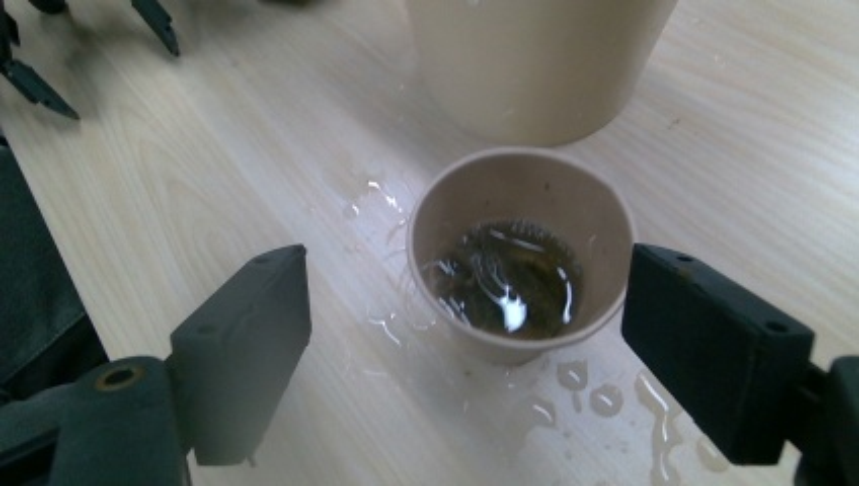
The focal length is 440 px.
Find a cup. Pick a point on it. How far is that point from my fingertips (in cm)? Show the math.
Where the fingertips would meet: at (463, 268), depth ≈ 11.2 cm
Cup: at (531, 63), depth ≈ 20.7 cm
Forward = object depth - fingertip depth = 20.7 - 11.2 = 9.5 cm
Right of the fingertips ≈ 4.0 cm
Down from the fingertips ≈ -9.1 cm
Total distance = sqrt(forward^2 + right^2 + down^2) = sqrt(9.5^2 + 4.0^2 + (-9.1)^2) = 13.7 cm
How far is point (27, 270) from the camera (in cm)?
35.5
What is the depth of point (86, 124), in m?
0.298
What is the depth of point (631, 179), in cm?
24.5
